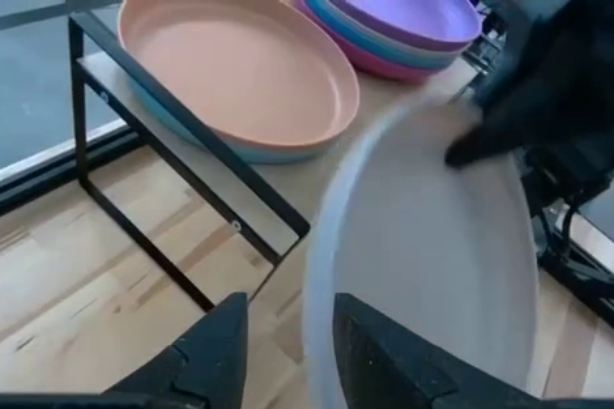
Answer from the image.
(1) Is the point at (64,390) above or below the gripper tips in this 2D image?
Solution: below
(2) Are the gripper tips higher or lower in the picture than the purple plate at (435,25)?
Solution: lower
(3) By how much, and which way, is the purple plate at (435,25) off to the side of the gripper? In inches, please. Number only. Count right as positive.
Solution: 6.6
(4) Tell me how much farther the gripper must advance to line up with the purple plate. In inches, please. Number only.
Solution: 14.8
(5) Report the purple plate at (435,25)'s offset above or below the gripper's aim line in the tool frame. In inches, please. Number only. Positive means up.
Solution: 4.5
